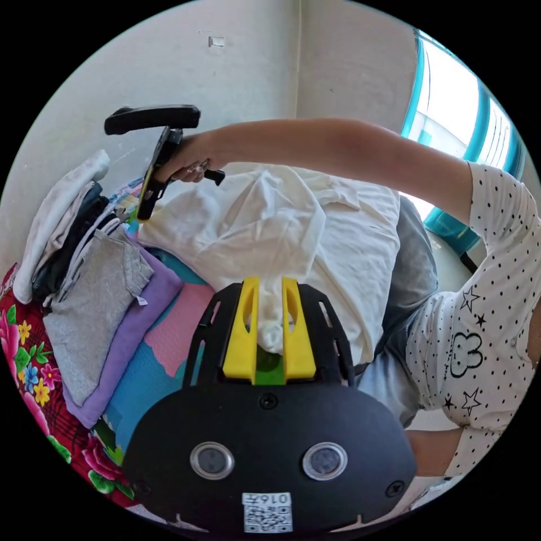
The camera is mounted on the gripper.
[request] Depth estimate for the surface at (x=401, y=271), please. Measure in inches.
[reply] roughly 16.7in
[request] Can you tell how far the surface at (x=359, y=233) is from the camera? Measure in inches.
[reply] roughly 11.5in
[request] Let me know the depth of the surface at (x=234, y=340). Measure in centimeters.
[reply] roughly 7.3cm
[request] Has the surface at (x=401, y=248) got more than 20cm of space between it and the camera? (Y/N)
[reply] Y
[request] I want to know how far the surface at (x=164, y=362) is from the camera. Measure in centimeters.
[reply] roughly 19.2cm
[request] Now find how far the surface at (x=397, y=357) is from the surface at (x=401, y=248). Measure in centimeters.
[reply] roughly 34.2cm
